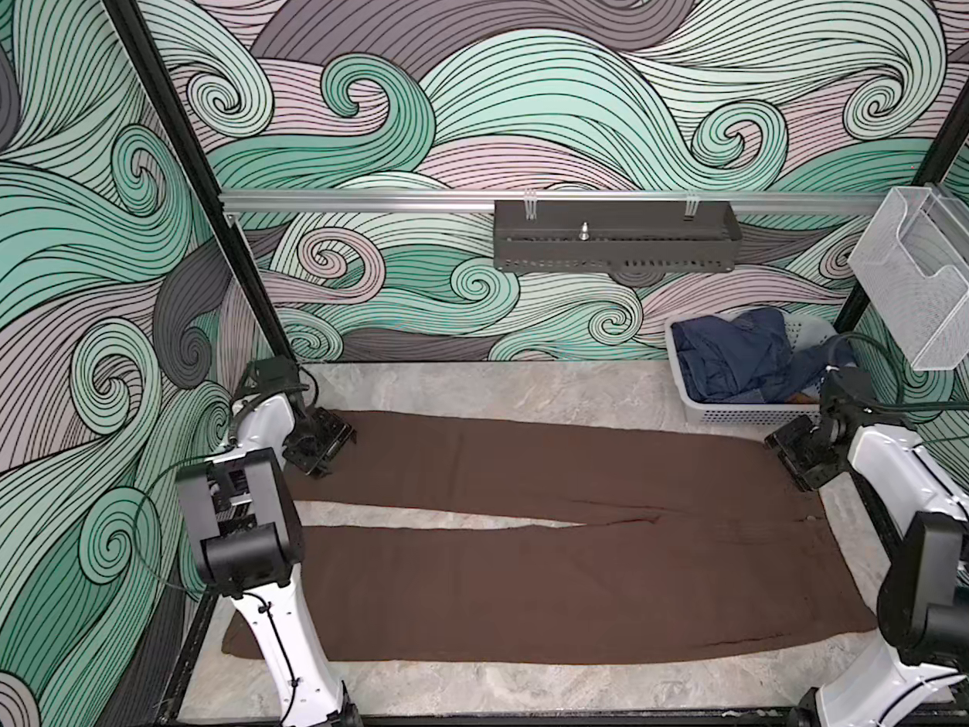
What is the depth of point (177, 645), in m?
0.89
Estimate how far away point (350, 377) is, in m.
1.23
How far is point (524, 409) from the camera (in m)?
1.18
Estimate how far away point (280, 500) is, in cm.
56.6
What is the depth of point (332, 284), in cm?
113.9
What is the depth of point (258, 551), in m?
0.56
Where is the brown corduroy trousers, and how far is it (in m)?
(714, 563), 0.928 m
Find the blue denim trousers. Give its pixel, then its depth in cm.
(746, 356), 114.8 cm
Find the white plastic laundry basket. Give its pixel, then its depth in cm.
(800, 329), 120.9 cm
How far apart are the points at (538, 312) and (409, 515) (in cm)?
49.6
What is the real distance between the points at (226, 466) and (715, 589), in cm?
72.7
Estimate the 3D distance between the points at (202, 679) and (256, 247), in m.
0.74
